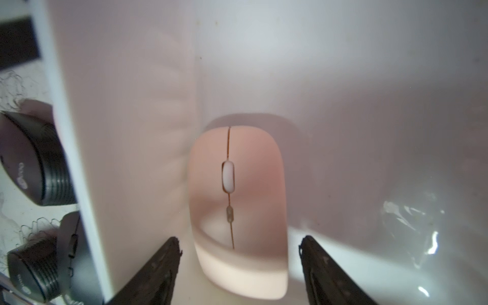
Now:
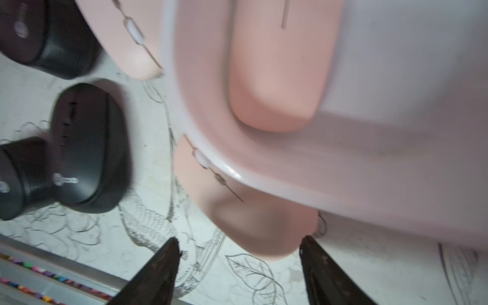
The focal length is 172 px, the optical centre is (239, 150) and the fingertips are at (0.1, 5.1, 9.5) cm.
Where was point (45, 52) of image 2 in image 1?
[47, 191]
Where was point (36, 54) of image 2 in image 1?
[41, 192]
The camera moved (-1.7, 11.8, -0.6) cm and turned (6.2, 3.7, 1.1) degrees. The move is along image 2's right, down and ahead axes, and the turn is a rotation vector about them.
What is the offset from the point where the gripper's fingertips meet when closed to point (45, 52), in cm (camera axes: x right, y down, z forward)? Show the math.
Same point in image 1: (47, 191)
Lens distortion: small
With the camera's turn undone = (47, 191) rotated by (-6.2, -3.7, -1.1) degrees = (13, 220)
Shift in y = 220 − 52 = 168 px
Pixels from centre = 220 − 150 = 70 px
Depth = (focal length × move down − pixels from centre × move ahead) / shift = (172 × 11.8 − 70 × (-0.6)) / 168 = (2029.6 − (-42)) / 168 = 2071.6 / 168 = 12.3 cm
Right of the camera ≈ -14.0 cm
Down from the camera ≈ -6.5 cm
Offset = (right, down, depth) − fingertips = (-14.0, -6.5, 12.3) − (0.1, 5.1, 9.5) = (-14.1, -11.6, 2.8) cm
Would the fingertips close on that exact spot? no
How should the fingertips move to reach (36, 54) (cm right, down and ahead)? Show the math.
Same point in image 1: (41, 192)
Lens distortion: small
With the camera's turn undone = (41, 192) rotated by (-6.2, -3.7, -1.1) degrees = (6, 221)
Shift in y = 221 − 54 = 167 px
Pixels from centre = 221 − 150 = 71 px
Depth = (focal length × move down − pixels from centre × move ahead) / shift = (172 × 11.8 − 71 × (-0.6)) / 167 = (2029.6 − (-42.6)) / 167 = 2072.2 / 167 = 12.4 cm
Right of the camera ≈ -14.7 cm
Down from the camera ≈ -6.5 cm
Offset = (right, down, depth) − fingertips = (-14.7, -6.5, 12.4) − (0.1, 5.1, 9.5) = (-14.8, -11.6, 2.9) cm
Would the fingertips close on that exact spot? no
